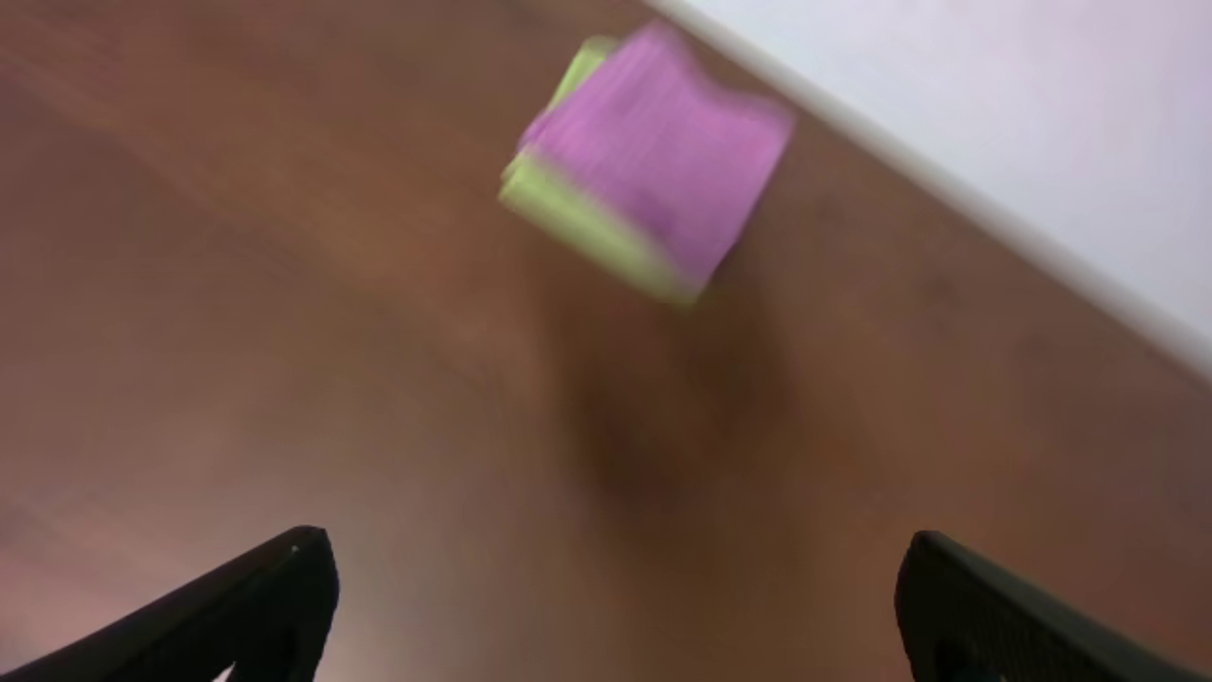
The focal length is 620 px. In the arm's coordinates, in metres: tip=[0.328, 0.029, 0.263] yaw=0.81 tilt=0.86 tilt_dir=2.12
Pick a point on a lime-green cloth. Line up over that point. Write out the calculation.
Lime-green cloth: at (540, 192)
Where the gripper would land: (467, 570)
Gap right in the picture ≈ 0.027 m
Gap up in the picture ≈ 0.243 m
Picture right, in the arm's axes = (cos(yaw), sin(yaw)) = (cos(0.81), sin(0.81)) = (0.689, 0.724)
Picture up, in the arm's axes = (-sin(yaw), cos(yaw)) = (-0.724, 0.689)
Move = gap right * picture right + gap up * picture up = 0.027 * (0.689, 0.724) + 0.243 * (-0.724, 0.689) = (-0.157, 0.187) m
Target = tip + move = (0.328, 0.029) + (-0.157, 0.187) = (0.171, 0.216) m
Distance to move = sqrt((-0.157)^2 + 0.187^2) = 0.244 m
Lined up before the move (within 0.02 m)? 0.244 >= 0.02, so no
